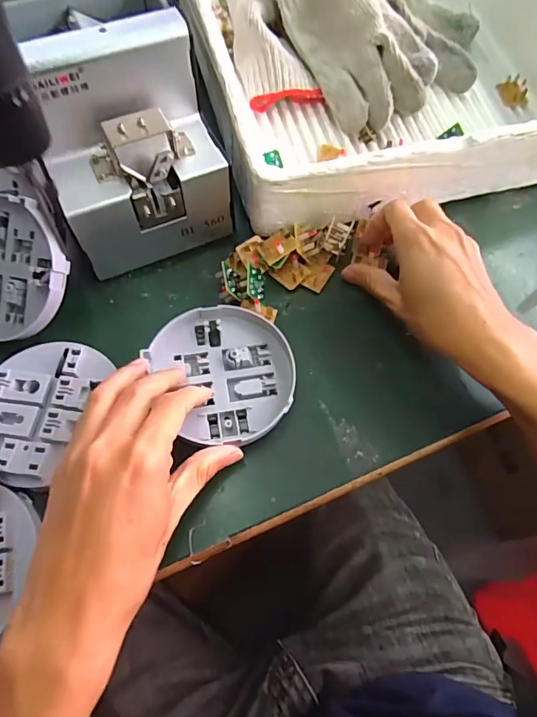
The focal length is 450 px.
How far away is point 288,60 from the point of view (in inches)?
16.18

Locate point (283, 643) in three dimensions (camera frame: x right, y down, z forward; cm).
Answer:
(1.5, 28.2, 44.3)

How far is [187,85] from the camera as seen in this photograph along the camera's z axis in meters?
0.327

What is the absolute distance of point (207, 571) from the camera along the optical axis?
2.201ft

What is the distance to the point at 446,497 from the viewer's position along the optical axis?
107.8cm

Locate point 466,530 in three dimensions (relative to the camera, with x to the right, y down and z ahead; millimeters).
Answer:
(471, 410, 1065)

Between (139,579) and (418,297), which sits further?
(418,297)

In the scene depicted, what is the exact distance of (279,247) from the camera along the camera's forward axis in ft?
1.172

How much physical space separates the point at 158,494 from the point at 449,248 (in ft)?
0.788

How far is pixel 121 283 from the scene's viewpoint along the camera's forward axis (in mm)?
374

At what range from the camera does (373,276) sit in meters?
0.351

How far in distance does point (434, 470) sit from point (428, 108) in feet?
2.817

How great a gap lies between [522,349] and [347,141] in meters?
0.255

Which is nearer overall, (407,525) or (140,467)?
(140,467)

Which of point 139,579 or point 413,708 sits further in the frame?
point 413,708

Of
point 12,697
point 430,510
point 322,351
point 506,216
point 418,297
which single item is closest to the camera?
point 12,697

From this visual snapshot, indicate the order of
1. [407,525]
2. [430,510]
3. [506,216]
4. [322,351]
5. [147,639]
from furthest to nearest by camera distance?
[430,510]
[407,525]
[147,639]
[506,216]
[322,351]

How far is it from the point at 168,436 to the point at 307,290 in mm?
184

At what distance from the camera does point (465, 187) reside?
0.397 metres

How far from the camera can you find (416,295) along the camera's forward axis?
308 millimetres

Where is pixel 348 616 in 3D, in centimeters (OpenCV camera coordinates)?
(8.1, 26.1, 45.2)

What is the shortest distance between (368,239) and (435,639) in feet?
1.259

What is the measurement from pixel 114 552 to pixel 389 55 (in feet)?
1.435
